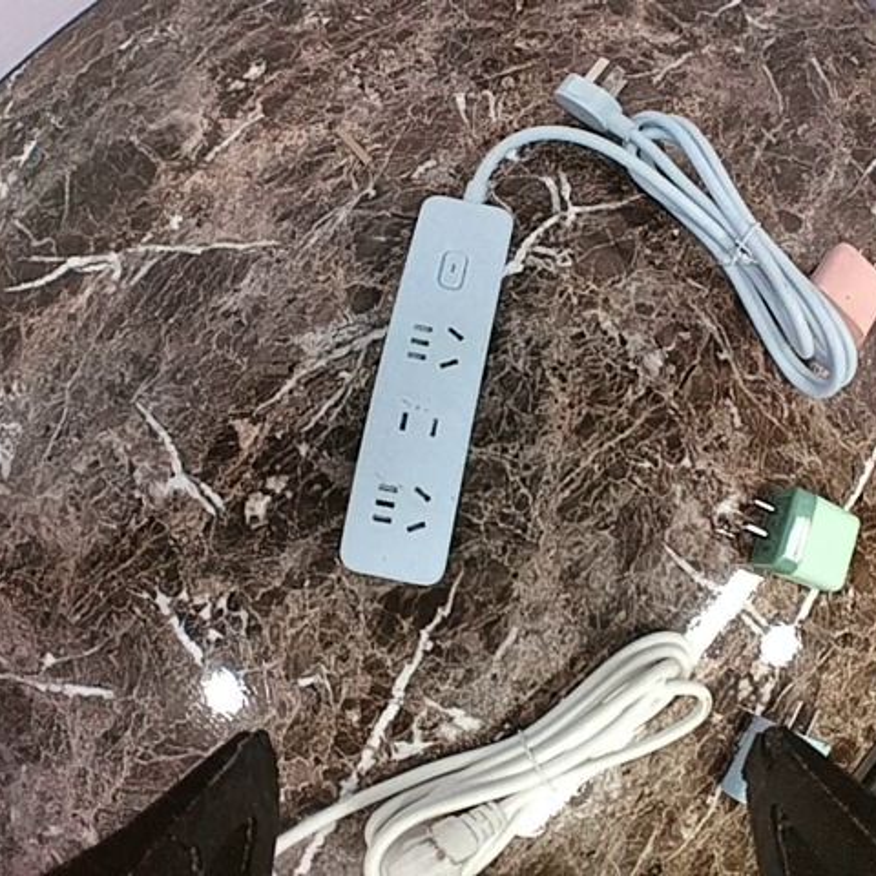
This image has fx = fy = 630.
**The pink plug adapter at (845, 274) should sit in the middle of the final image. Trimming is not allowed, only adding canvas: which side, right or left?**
right

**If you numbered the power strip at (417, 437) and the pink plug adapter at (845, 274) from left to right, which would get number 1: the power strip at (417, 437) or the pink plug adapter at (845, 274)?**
the power strip

